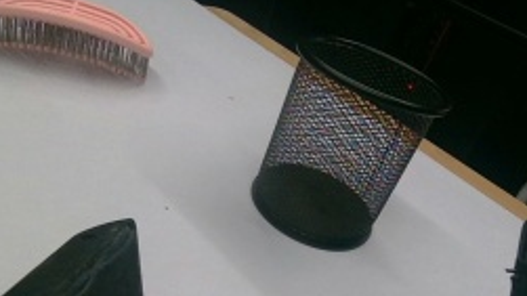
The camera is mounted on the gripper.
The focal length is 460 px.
1. The cup would fall on which page of a book spread, right or left, if the image is printed as-is?
A) left
B) right
B) right
2. To shove the cup toward the middle of the image, which side of it do you press on, left or right?
A) right
B) left
A) right
